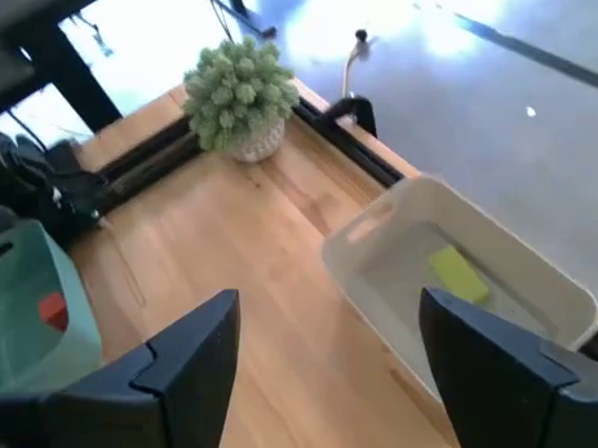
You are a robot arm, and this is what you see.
Would packing the yellow-green block at (457, 275) away shrink the tally of items right of the gripper in the camera's view? Yes
If the camera pans left, does the yellow-green block at (457, 275) leave the frame earlier or later than whatever is at the centre right now? Earlier
